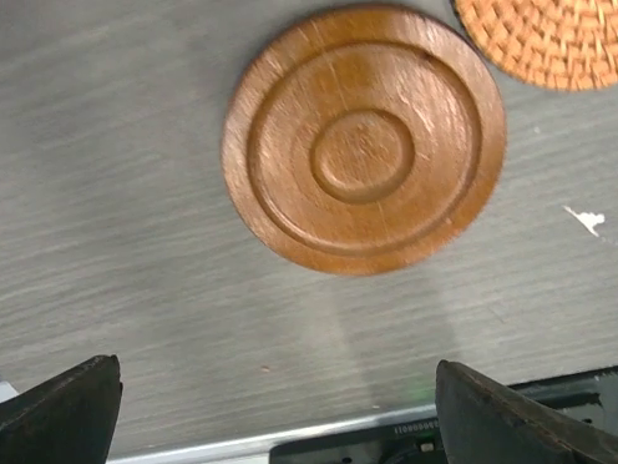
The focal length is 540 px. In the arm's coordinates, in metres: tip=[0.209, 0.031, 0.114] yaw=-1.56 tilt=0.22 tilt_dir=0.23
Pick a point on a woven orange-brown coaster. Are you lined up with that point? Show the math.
Woven orange-brown coaster: pixel (566, 43)
Spot straight below the gripper: (290, 205)
Gap right in the image ≈ 0.095 m
Gap up in the image ≈ 0.064 m
Image right, in the arm's axes = (cos(yaw), sin(yaw)) = (cos(-1.56), sin(-1.56)) = (0.011, -1.000)
Image up, in the arm's axes = (-sin(yaw), cos(yaw)) = (1.000, 0.011)
Move = gap right × image right + gap up × image up = 0.095 × (0.011, -1.000) + 0.064 × (1.000, 0.011) = (0.065, -0.094) m
Target = tip + move = (0.209, 0.031) + (0.065, -0.094) = (0.274, -0.063) m
Length of the move = √(0.065² + (-0.094)²) = 0.114 m
Lined up (within 0.02 m)? 0.114 ≥ 0.02, so no
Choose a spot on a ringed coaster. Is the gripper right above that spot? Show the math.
Ringed coaster: pixel (364, 129)
Spot straight below the gripper: (290, 205)
Gap right in the image ≈ 0.028 m
Gap up in the image ≈ 0.032 m
Image right, in the arm's axes = (cos(yaw), sin(yaw)) = (cos(-1.56), sin(-1.56)) = (0.011, -1.000)
Image up, in the arm's axes = (-sin(yaw), cos(yaw)) = (1.000, 0.011)
Move = gap right × image right + gap up × image up = 0.028 × (0.011, -1.000) + 0.032 × (1.000, 0.011) = (0.032, -0.028) m
Target = tip + move = (0.209, 0.031) + (0.032, -0.028) = (0.241, 0.003) m
Length of the move = √(0.032² + (-0.028)²) = 0.043 m
Lined up (within 0.02 m)? 0.043 ≥ 0.02, so no
